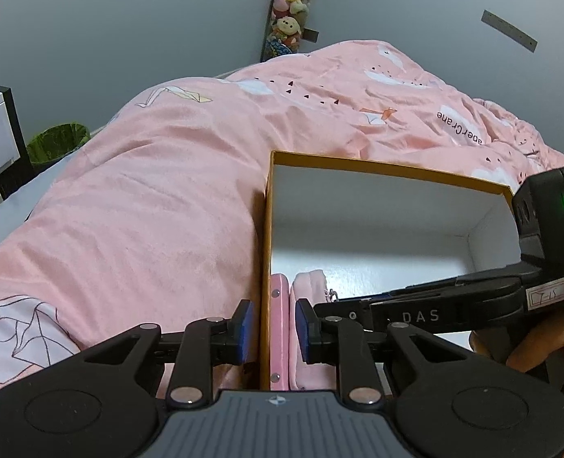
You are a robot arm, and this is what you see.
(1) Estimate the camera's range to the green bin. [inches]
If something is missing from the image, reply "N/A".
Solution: 30.5in.
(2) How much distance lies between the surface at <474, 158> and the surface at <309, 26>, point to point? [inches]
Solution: 78.5in.
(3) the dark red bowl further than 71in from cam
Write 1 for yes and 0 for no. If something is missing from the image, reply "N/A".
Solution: N/A
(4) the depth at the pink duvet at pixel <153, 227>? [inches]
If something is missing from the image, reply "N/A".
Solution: 8.3in.
